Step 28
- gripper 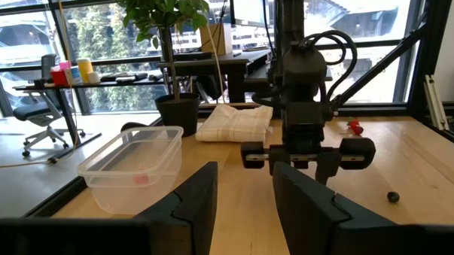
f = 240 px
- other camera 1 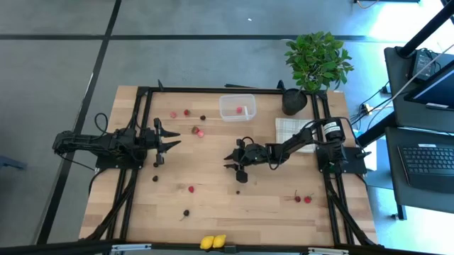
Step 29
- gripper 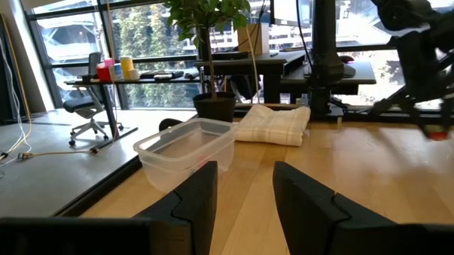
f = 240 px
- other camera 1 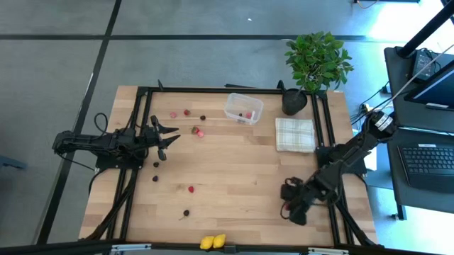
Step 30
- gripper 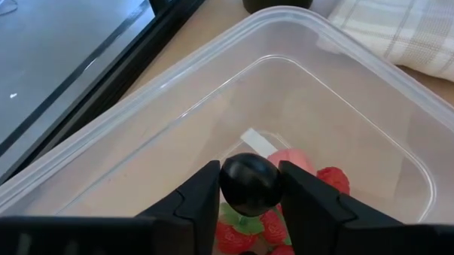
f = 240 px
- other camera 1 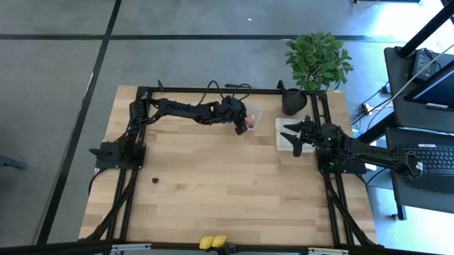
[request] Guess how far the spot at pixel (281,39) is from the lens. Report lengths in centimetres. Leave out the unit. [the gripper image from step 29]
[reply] 206
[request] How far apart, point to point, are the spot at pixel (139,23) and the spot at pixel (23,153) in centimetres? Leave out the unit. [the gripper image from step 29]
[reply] 221
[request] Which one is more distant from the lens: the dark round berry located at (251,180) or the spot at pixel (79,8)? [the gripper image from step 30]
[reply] spot at pixel (79,8)
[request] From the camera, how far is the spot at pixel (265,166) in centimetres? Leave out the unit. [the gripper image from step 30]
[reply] 9
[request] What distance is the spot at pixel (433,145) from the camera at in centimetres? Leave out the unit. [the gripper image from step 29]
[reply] 53
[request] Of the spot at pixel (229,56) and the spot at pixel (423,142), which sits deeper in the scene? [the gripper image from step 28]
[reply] spot at pixel (229,56)
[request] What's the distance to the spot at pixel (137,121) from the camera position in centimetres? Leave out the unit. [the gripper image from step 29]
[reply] 352
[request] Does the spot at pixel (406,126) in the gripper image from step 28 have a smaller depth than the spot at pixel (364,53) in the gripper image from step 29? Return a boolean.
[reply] true
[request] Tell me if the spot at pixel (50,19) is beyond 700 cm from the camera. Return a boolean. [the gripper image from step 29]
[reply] false
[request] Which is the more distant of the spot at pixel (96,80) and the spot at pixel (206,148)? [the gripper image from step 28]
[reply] spot at pixel (96,80)
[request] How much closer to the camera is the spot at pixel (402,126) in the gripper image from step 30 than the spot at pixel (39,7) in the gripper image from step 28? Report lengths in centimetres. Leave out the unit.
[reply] 309
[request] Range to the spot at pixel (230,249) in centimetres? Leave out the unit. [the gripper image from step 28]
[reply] 30
